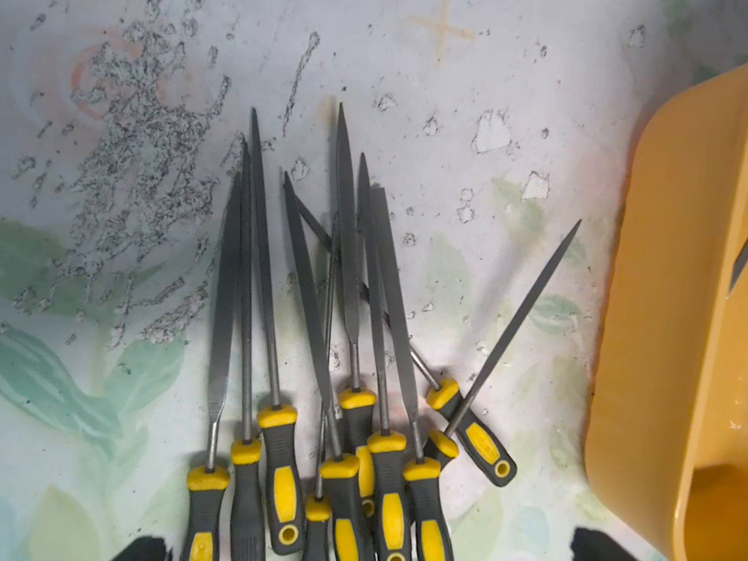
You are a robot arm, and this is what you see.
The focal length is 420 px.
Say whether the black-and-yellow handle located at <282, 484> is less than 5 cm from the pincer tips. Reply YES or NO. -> NO
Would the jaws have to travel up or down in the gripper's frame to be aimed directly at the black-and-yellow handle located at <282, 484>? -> down
